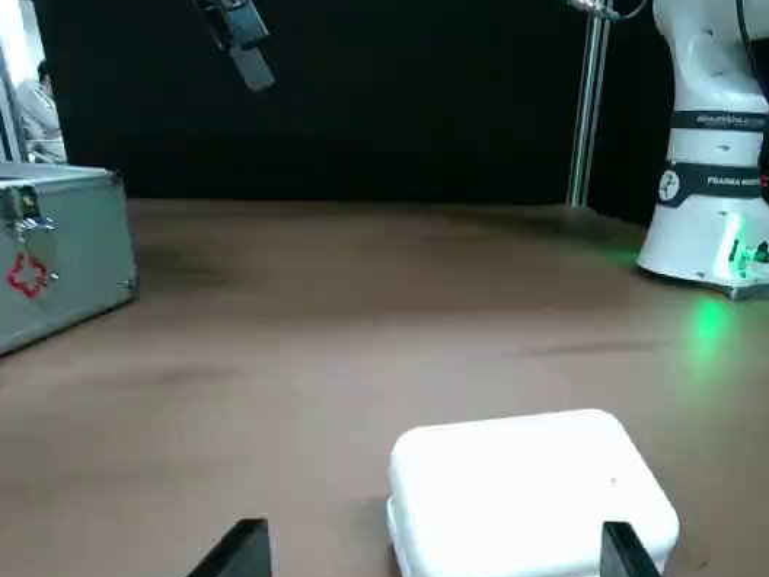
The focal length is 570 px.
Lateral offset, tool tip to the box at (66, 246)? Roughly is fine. 12 inches to the left
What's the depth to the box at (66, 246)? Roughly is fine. roughly 17 inches
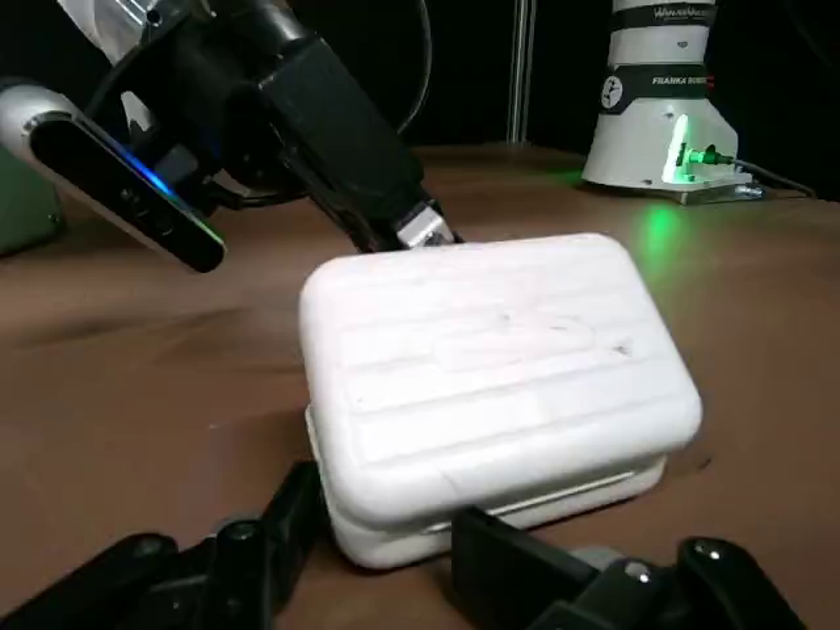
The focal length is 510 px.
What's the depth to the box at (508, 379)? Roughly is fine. roughly 6 inches
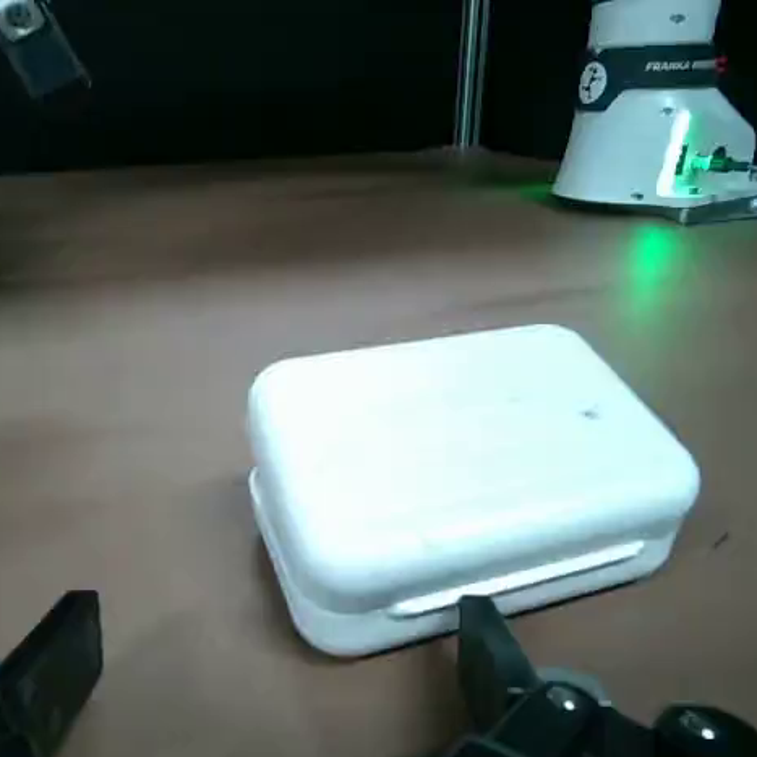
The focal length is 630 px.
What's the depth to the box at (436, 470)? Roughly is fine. roughly 6 inches
